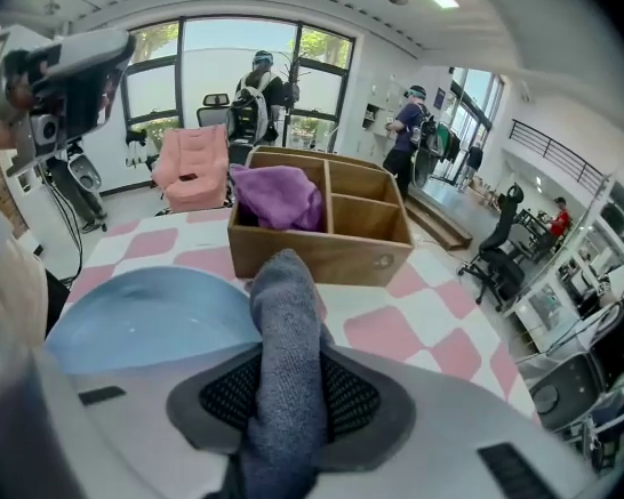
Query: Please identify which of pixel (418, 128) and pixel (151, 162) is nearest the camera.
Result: Pixel (418, 128)
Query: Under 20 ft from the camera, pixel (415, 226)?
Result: Yep
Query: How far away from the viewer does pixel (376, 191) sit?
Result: 0.8 ft
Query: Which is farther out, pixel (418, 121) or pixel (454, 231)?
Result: Pixel (454, 231)
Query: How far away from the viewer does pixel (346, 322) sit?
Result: 0.6 ft
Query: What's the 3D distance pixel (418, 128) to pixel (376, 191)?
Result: 7.0 ft
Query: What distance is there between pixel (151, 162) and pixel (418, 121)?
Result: 11.8 ft
